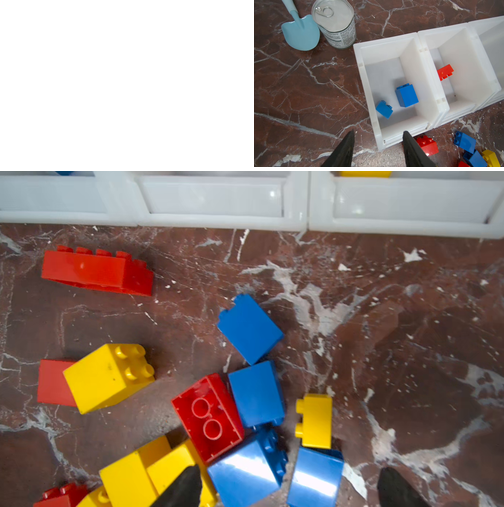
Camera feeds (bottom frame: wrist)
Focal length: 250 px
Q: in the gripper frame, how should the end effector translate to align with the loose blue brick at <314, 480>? 0.02m right; 0.07m down
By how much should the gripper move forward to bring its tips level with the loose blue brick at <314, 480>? 0.05m
